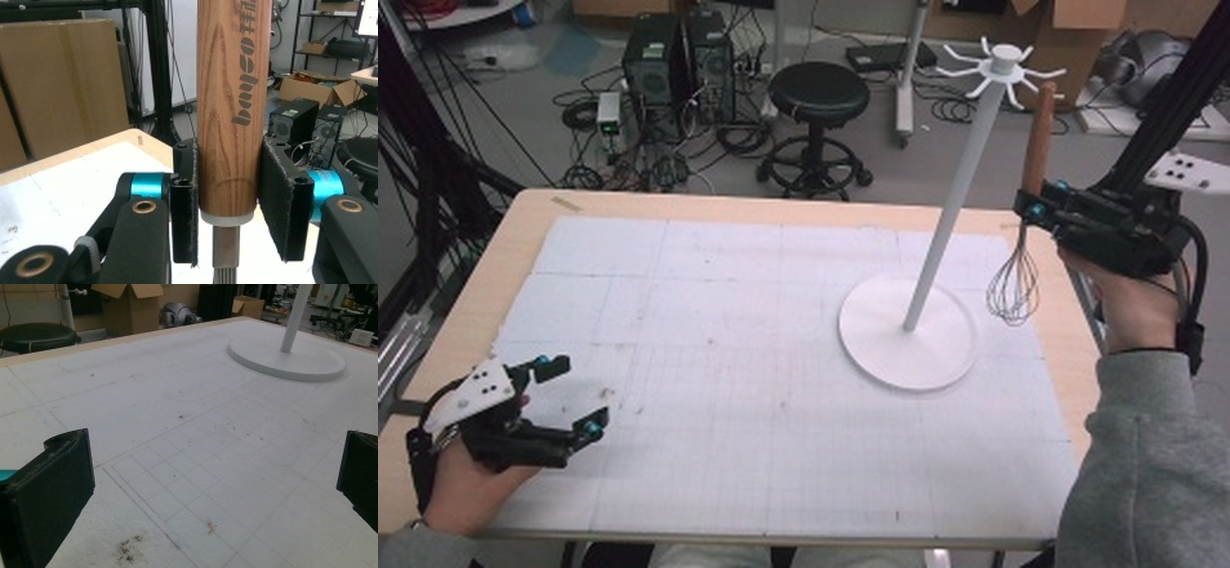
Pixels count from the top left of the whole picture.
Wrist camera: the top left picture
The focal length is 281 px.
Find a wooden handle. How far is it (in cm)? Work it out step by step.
Pixel: (234, 98)
Endpoints: (198, 111), (263, 111)
Size in pixels = 263 - 198 = 65 px
True size ~ 2.2 cm
Distance = focal length * true size / size in pixels = 281 * 2.2 / 65 = 9.5 cm
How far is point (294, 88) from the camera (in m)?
2.635
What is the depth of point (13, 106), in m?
1.765
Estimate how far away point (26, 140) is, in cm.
185.1
